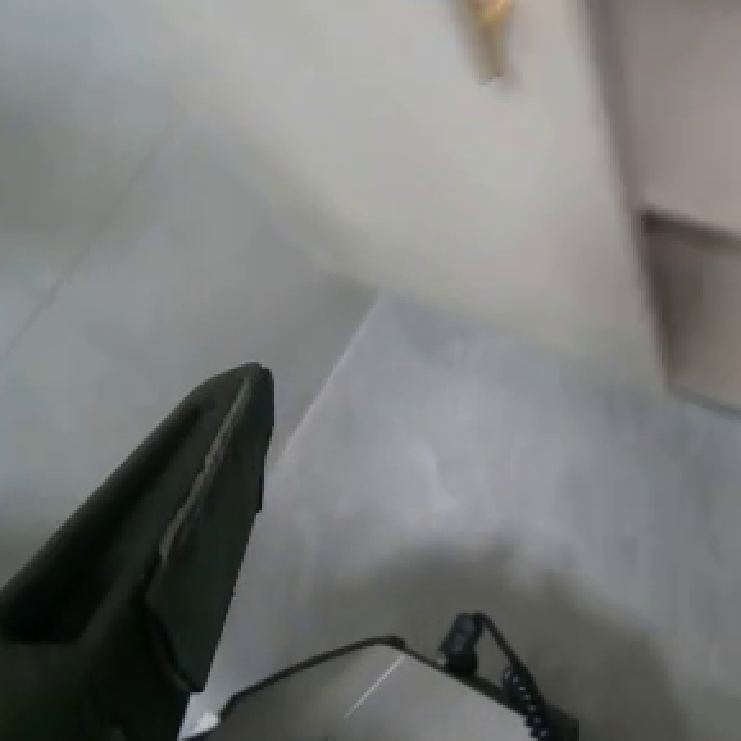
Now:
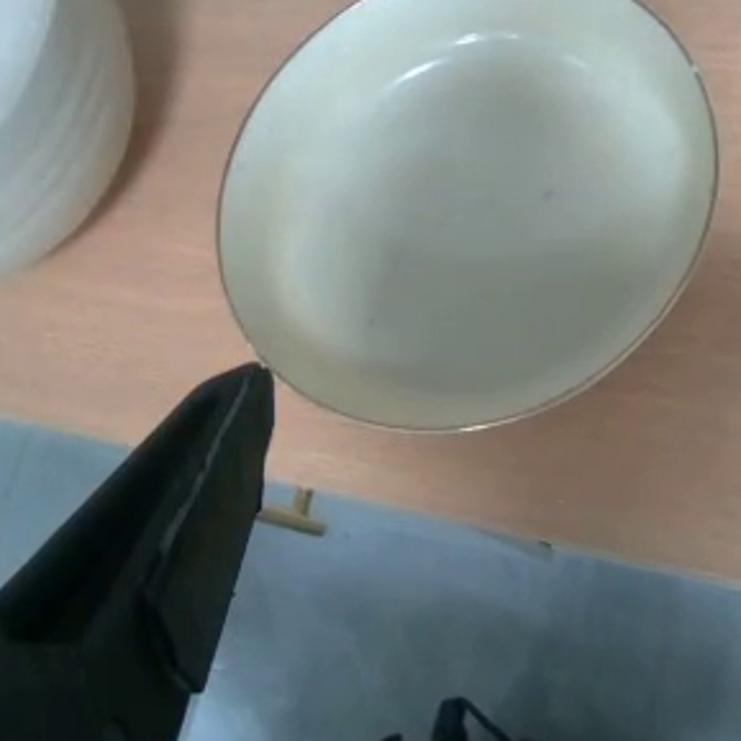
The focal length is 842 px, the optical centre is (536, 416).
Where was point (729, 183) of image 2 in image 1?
out of view
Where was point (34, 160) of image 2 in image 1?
out of view
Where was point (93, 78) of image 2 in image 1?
out of view
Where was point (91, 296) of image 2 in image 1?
out of view
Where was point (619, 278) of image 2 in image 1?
out of view
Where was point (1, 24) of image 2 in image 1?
out of view
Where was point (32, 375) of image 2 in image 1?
out of view
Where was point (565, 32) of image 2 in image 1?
out of view
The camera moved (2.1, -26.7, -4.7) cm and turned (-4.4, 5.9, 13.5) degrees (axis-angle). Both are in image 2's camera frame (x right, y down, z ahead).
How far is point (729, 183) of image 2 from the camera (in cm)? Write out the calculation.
Same point in image 1: out of view, so can't triangulate
Estimated depth ~ 25.5 cm
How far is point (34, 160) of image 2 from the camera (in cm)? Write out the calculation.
Same point in image 1: out of view, so can't triangulate
Estimated depth ~ 23.4 cm
